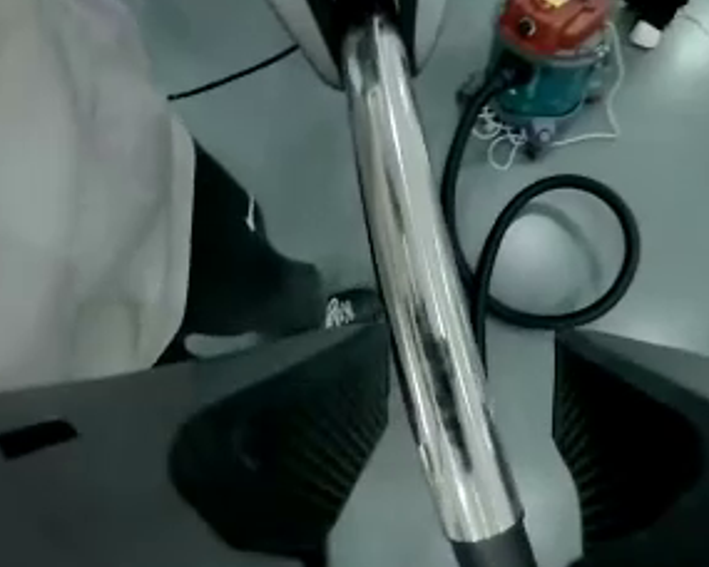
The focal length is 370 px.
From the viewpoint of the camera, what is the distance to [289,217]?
1.12 m

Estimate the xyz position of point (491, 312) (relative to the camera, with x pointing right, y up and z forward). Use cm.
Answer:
(33.2, -8.3, 92.5)

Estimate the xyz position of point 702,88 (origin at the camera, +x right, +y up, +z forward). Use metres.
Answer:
(1.287, 0.644, 0.876)

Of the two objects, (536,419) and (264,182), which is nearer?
(536,419)

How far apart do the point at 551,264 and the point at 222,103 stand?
123.6 centimetres

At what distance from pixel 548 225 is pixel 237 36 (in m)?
1.43

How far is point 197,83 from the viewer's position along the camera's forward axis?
1344 millimetres

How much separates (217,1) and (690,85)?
2.14 meters

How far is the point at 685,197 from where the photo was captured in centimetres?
84.9

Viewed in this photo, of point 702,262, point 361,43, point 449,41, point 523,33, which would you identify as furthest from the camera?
point 449,41

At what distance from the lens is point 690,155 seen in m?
0.86

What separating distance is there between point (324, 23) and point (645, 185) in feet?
3.77

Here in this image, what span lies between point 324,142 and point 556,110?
72.2cm

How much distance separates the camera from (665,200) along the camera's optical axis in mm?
866

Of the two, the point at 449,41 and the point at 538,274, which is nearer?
the point at 538,274

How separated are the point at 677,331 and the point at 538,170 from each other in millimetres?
613

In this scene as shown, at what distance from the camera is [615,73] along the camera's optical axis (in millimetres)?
977

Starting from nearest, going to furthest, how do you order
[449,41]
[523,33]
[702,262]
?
1. [523,33]
2. [702,262]
3. [449,41]

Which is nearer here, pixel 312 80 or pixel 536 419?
pixel 536 419

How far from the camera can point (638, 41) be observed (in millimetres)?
960

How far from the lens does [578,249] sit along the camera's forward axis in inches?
35.95

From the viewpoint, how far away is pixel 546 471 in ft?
2.76

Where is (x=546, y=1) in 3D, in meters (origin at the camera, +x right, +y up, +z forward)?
(0.417, 0.628, 0.610)
